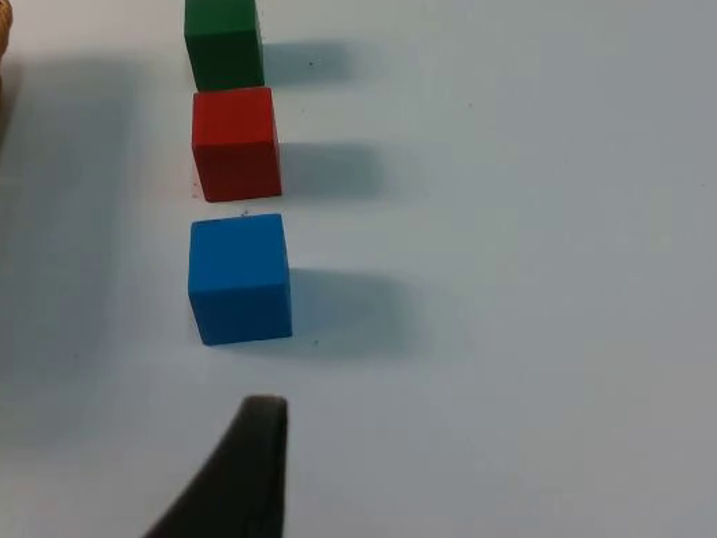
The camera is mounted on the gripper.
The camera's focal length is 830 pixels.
What would you say the width of the blue cube at pixel (240, 277) is? Answer: Around 4.9 centimetres across.
